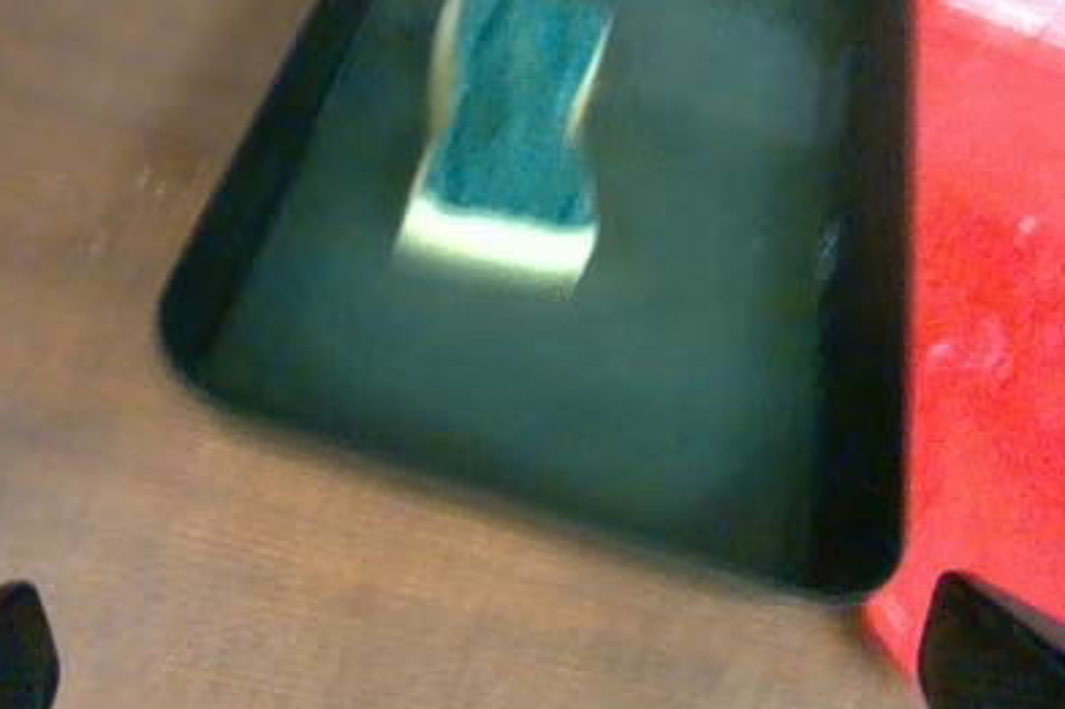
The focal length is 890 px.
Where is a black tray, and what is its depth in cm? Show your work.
Location: (669, 406)
Edge pixels: (285, 65), (905, 266)
Size in pixels = sqrt((905 - 285)^2 + (266 - 65)^2) = 652 px
True size: about 18.8 cm
Depth = focal length * true size / size in pixels = 890 * 18.8 / 652 = 25.7 cm
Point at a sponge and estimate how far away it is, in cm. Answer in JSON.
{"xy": [501, 218], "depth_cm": 24.3}
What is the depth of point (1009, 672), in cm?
8.0
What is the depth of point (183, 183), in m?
0.263
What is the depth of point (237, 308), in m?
0.244
